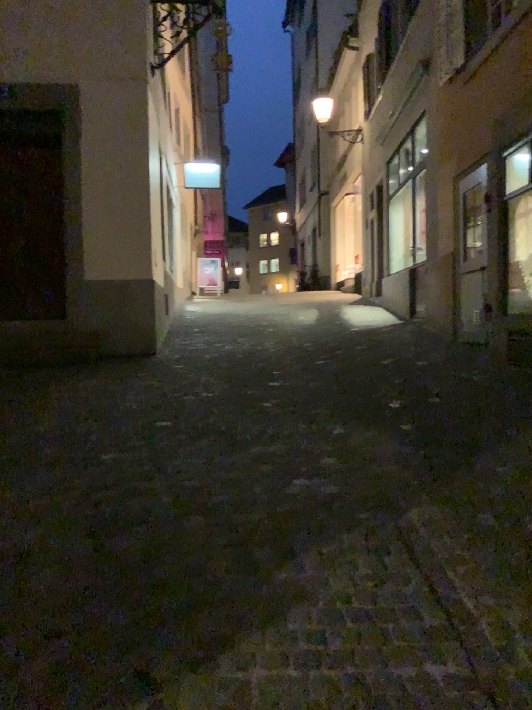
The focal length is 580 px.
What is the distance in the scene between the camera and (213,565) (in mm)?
2365

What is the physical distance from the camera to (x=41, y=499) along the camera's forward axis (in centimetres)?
292

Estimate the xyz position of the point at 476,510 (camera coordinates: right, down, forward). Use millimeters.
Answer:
(1037, 798, 2865)

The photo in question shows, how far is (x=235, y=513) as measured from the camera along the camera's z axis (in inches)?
112

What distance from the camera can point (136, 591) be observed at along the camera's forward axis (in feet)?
7.16

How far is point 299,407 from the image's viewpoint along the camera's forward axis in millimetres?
4656

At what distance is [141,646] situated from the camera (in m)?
1.88

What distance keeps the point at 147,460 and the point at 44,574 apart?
1231 mm

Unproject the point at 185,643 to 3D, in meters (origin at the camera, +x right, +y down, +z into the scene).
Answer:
(-0.26, 0.96, 1.90)

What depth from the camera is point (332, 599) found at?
2.15 meters

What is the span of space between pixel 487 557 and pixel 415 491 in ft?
2.29

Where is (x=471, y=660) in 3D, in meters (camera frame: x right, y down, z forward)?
(0.65, 0.99, 1.84)

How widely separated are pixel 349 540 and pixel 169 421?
6.42 ft

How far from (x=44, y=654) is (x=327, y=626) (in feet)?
3.00

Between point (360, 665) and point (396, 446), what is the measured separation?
6.89ft

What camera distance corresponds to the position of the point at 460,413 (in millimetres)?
4422

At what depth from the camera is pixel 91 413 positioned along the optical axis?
435cm
